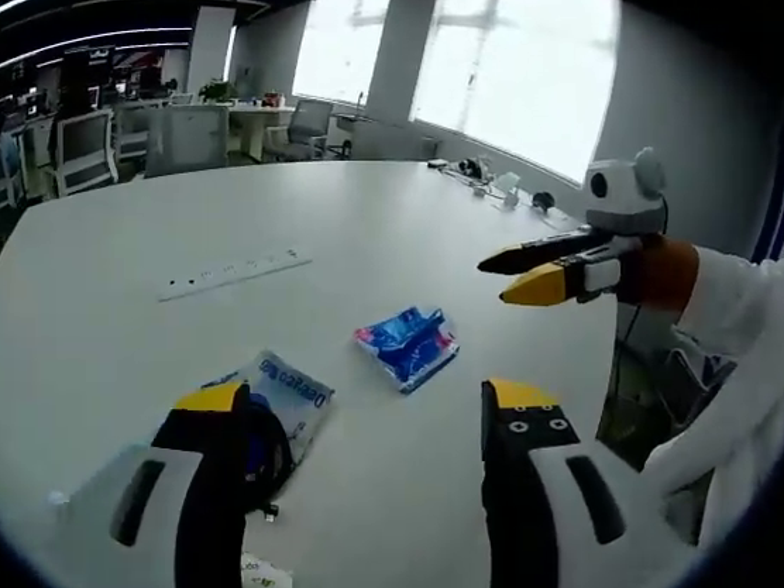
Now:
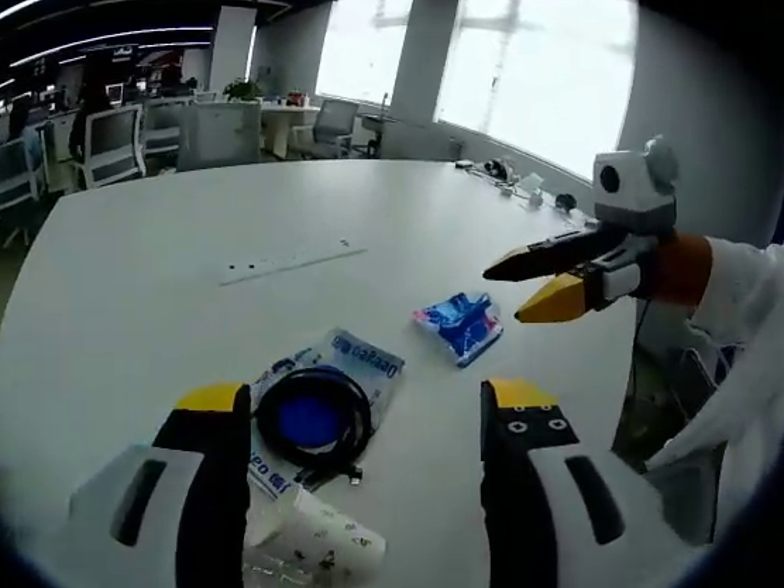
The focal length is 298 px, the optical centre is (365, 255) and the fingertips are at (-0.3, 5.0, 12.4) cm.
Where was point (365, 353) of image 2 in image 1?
[292, 379]
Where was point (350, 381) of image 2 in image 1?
[269, 412]
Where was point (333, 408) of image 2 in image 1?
[257, 437]
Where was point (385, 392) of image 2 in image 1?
[311, 424]
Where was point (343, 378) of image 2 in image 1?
[263, 409]
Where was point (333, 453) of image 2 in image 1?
[255, 484]
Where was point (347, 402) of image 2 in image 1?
[268, 433]
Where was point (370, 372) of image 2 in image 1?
[295, 402]
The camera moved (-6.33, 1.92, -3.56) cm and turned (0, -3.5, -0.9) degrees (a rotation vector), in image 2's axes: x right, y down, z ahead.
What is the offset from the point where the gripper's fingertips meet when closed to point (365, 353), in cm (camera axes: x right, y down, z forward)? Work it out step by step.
In image 1: (292, 379)
Lens distortion: too large to triangulate
Depth by eye: about 34.1 cm
Right of the camera: about 0.0 cm
Down from the camera: about 11.6 cm
Offset = (right, down, depth) - fingertips = (0.0, 11.6, 34.1) - (-0.3, 5.0, 12.4) = (0.3, 6.6, 21.7) cm
Would the fingertips close on that exact spot? no
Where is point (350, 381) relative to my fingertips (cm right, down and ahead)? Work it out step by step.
In image 1: (269, 412)
Lens distortion: too large to triangulate
Depth by eye: about 30.6 cm
Right of the camera: about -1.7 cm
Down from the camera: about 13.8 cm
Offset = (right, down, depth) - fingertips = (-1.7, 13.8, 30.6) - (-0.3, 5.0, 12.4) = (-1.4, 8.8, 18.2) cm
Would the fingertips close on that exact spot? no
